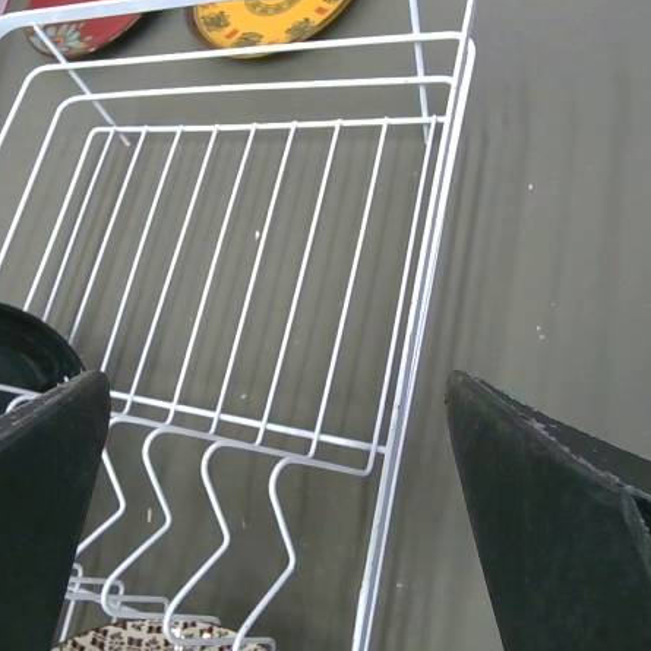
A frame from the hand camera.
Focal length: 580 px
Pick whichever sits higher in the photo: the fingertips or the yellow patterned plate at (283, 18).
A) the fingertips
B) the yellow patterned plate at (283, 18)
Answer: B
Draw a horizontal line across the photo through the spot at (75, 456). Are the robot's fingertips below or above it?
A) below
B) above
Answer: B
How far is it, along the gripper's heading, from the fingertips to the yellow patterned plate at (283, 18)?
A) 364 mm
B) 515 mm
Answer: A
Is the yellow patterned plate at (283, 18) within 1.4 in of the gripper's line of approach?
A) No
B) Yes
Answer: A
